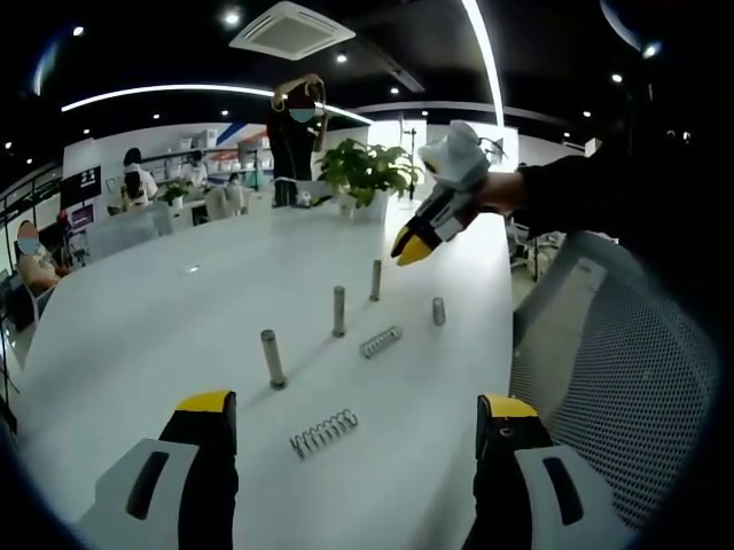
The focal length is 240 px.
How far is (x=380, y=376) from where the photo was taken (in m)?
0.216

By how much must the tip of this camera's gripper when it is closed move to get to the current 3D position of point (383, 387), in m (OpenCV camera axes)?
(0.014, 0.035, 0.088)

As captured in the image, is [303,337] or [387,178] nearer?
[303,337]

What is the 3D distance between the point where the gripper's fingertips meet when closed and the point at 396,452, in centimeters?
7.1

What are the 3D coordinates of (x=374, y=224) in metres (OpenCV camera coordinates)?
(0.037, -0.225, 0.897)

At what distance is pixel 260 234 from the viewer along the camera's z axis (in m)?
0.715

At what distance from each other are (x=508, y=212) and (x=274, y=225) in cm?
77.8

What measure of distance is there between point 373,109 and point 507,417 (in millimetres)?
6336

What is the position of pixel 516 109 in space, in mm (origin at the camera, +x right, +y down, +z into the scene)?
(3248, -3727, 3402)

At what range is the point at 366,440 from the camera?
0.153 m

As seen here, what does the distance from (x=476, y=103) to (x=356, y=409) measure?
5.837 meters

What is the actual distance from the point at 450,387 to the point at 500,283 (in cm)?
31.3

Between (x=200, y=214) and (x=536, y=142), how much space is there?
637.3 centimetres

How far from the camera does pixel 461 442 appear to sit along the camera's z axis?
0.480 feet

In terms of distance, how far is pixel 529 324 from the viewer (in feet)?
0.906

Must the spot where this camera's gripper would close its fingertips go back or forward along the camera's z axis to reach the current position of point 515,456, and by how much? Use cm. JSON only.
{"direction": "back", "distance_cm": 6.3}

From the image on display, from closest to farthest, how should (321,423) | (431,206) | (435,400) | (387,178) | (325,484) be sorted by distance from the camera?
(325,484), (321,423), (435,400), (431,206), (387,178)

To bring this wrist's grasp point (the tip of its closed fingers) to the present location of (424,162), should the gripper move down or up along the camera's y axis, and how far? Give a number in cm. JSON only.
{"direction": "up", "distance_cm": 21.4}

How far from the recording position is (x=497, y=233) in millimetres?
923

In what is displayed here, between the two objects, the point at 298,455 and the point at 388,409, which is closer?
the point at 298,455

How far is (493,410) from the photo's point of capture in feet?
0.270

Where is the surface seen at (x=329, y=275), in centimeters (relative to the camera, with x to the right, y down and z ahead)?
(-6.2, -1.5, 43.2)

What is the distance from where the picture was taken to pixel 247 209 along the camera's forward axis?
2701 millimetres

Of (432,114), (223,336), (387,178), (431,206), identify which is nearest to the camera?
(223,336)

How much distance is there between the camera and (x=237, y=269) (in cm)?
44.0

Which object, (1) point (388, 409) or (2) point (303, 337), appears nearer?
(1) point (388, 409)

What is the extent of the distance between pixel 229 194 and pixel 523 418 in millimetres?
3075
